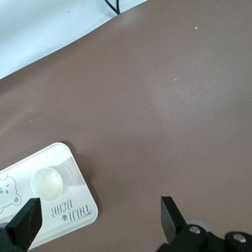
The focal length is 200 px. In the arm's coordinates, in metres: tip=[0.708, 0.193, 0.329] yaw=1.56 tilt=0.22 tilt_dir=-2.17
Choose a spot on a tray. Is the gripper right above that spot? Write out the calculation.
Tray: at (79, 191)
Spot straight below the gripper: (135, 151)
Offset right in the image ≈ -0.143 m
Offset up in the image ≈ -0.103 m
Image right, in the arm's axes = (cos(yaw), sin(yaw)) = (cos(1.56), sin(1.56)) = (0.011, 1.000)
Image up, in the arm's axes = (-sin(yaw), cos(yaw)) = (-1.000, 0.011)
Move = offset right · image right + offset up · image up = -0.143 · (0.011, 1.000) + (-0.103) · (-1.000, 0.011) = (0.101, -0.144) m
New position = tip + move = (0.708, 0.193) + (0.101, -0.144) = (0.809, 0.049) m
Length of the move = √(0.101² + (-0.144)²) = 0.176 m
Lined up (within 0.02 m)? 0.176 ≥ 0.02, so no
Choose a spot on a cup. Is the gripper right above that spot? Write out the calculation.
Cup: at (48, 184)
Spot straight below the gripper: (135, 151)
Offset right in the image ≈ -0.215 m
Offset up in the image ≈ -0.077 m
Image right, in the arm's axes = (cos(yaw), sin(yaw)) = (cos(1.56), sin(1.56)) = (0.011, 1.000)
Image up, in the arm's axes = (-sin(yaw), cos(yaw)) = (-1.000, 0.011)
Move = offset right · image right + offset up · image up = -0.215 · (0.011, 1.000) + (-0.077) · (-1.000, 0.011) = (0.075, -0.216) m
New position = tip + move = (0.708, 0.193) + (0.075, -0.216) = (0.783, -0.023) m
Length of the move = √(0.075² + (-0.216)²) = 0.229 m
Lined up (within 0.02 m)? 0.229 ≥ 0.02, so no
